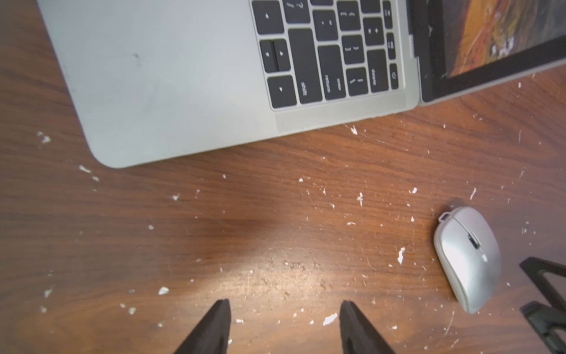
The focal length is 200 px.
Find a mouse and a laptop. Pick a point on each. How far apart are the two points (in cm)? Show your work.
Mouse: at (466, 246), depth ≈ 20.0 cm
Laptop: at (189, 76), depth ≈ 11.4 cm
Offset across the image ≈ 26.5 cm
Depth offset = 20.0 − 11.4 = 8.6 cm
Straight-line distance = √(offset across the image² + depth offset²) = √(26.5² + 8.6²) = 27.9 cm
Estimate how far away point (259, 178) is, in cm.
14.0
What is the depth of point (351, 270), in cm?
17.6
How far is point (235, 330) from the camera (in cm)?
13.8
